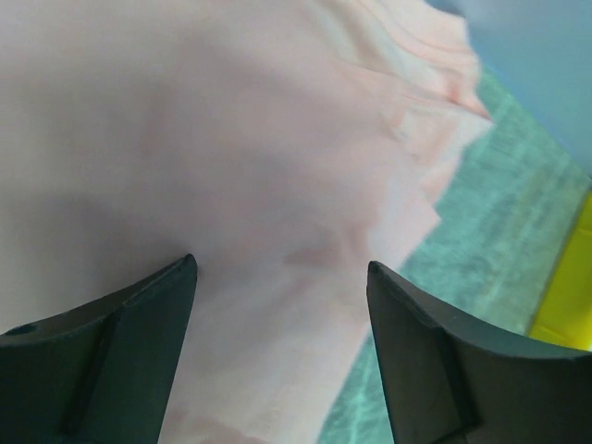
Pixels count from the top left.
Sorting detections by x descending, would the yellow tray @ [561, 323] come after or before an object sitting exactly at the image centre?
before

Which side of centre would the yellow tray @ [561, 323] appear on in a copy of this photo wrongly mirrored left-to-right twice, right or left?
right

